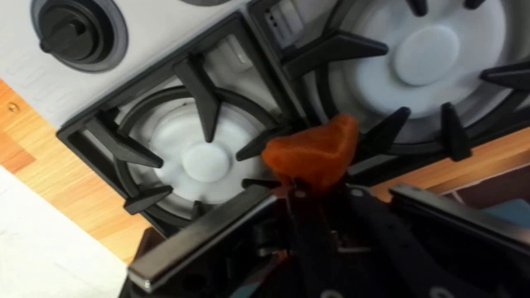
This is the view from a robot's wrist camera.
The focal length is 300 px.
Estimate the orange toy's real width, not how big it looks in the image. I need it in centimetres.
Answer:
3.9 centimeters.
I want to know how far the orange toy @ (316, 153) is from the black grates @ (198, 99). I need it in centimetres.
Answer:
6.9 centimeters.
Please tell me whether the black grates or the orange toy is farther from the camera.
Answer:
The black grates.
